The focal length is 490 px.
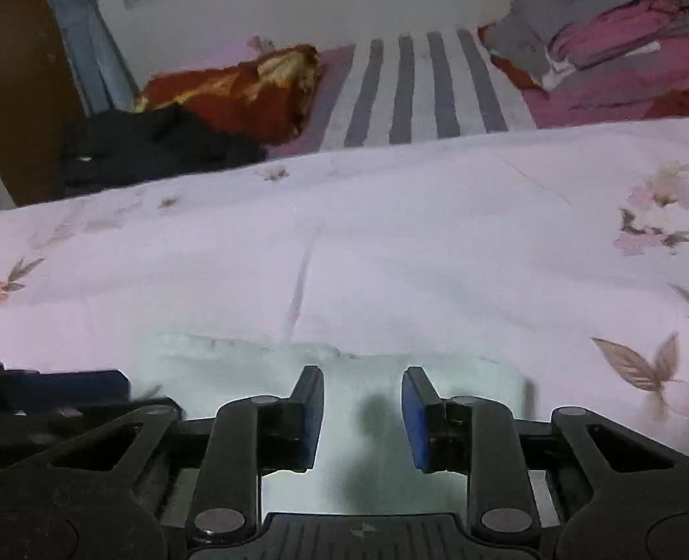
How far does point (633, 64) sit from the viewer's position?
34.03 inches

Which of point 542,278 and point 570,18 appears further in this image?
point 570,18

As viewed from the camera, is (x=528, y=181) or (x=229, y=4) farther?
(x=229, y=4)

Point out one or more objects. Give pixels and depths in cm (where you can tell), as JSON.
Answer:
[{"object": "smooth pink floral-print sheet", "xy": [429, 254], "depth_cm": 29.2}, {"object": "towel", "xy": [364, 385]}]

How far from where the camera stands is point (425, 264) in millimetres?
287

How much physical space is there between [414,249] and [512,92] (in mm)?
908

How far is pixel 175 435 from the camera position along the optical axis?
0.09 metres

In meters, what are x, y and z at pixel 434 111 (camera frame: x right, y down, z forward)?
(0.202, -0.380, 1.040)

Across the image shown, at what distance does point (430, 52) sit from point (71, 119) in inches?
60.37

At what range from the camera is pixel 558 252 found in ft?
0.88

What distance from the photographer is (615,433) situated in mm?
76

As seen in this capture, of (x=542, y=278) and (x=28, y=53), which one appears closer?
(x=542, y=278)

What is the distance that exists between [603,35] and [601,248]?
934 millimetres

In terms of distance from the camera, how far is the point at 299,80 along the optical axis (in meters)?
1.17

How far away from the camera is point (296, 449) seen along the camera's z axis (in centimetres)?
9.5

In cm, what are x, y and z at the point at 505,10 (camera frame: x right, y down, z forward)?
(55.4, -93.3, 143.9)

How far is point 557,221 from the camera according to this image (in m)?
0.29

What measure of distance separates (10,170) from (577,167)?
102.88 inches
